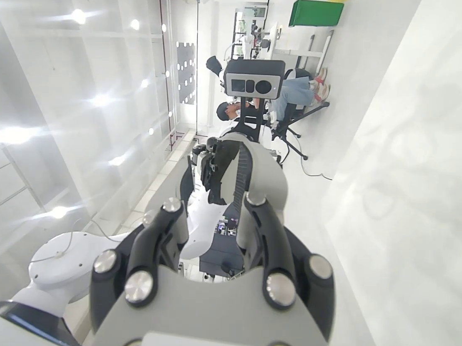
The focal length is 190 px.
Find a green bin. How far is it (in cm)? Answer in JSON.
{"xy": [313, 13], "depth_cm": 190.7}
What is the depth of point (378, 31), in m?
1.33
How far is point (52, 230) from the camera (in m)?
3.42
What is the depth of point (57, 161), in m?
3.31
